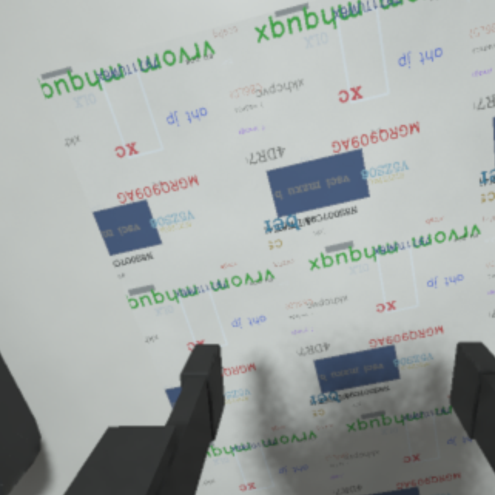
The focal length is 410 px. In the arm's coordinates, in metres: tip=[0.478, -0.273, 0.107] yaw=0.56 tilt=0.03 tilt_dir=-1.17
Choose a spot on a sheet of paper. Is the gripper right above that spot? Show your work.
Sheet of paper: at (341, 233)
Where the gripper would land: (326, 301)
Offset right in the picture ≈ 0.007 m
Offset up in the picture ≈ 0.035 m
Picture right, in the arm's axes = (cos(yaw), sin(yaw)) = (cos(0.56), sin(0.56)) = (0.847, 0.531)
Picture up, in the arm's axes = (-sin(yaw), cos(yaw)) = (-0.531, 0.847)
Move = offset right × picture right + offset up × picture up = 0.007 × (0.847, 0.531) + 0.035 × (-0.531, 0.847) = (-0.013, 0.033) m
New position = tip + move = (0.478, -0.273) + (-0.013, 0.033) = (0.465, -0.240) m
Length of the move = √((-0.013)² + 0.033²) = 0.035 m
Lined up (within 0.02 m)? 0.035 ≥ 0.02, so no
